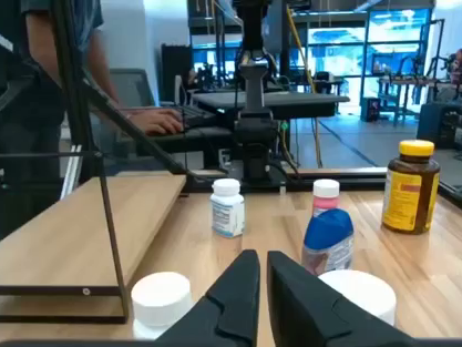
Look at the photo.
| the blue bottle at <328, 243> lateral side | Right |
| jaw tip to the white bottle at <227, 200> distance | 434 mm |
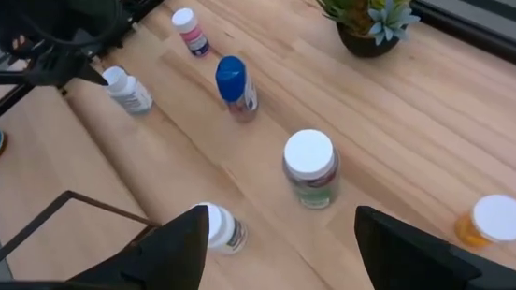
| the blue bottle at <233, 78> lateral side | Left |
